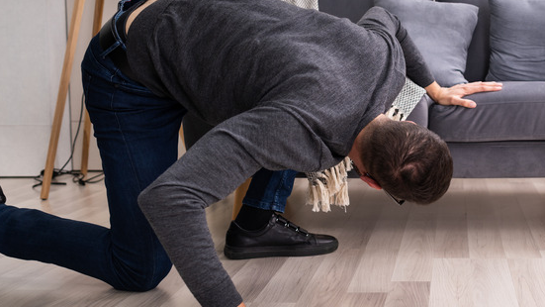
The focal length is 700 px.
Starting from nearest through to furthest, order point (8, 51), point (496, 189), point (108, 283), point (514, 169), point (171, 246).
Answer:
1. point (171, 246)
2. point (108, 283)
3. point (514, 169)
4. point (496, 189)
5. point (8, 51)

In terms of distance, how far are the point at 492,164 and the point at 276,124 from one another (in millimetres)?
1208

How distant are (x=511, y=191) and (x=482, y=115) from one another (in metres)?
0.95

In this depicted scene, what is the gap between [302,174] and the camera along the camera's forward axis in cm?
218

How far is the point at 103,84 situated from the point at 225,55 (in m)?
0.34

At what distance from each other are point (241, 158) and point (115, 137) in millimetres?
489

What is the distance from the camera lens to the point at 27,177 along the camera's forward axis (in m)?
3.58

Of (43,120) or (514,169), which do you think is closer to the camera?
(514,169)

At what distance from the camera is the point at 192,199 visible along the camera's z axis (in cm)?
108

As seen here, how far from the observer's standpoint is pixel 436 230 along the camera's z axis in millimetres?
2213

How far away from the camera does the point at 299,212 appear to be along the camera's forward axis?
257 centimetres

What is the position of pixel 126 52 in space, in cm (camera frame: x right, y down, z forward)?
(-29, -20, 139)

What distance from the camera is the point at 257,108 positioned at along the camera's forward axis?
1119 mm

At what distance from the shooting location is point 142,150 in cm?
149

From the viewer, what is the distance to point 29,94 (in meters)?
3.56

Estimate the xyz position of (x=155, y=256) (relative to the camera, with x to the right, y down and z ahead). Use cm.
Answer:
(-26, 23, 154)

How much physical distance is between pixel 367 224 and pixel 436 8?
2.86 ft

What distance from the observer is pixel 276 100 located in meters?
1.12

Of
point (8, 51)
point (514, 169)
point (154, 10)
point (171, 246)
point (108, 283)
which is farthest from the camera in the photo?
point (8, 51)

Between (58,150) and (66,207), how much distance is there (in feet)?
3.42

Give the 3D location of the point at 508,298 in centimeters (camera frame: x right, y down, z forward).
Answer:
(51, 31, 150)

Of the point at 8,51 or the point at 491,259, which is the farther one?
the point at 8,51

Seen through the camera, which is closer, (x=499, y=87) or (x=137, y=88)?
(x=137, y=88)
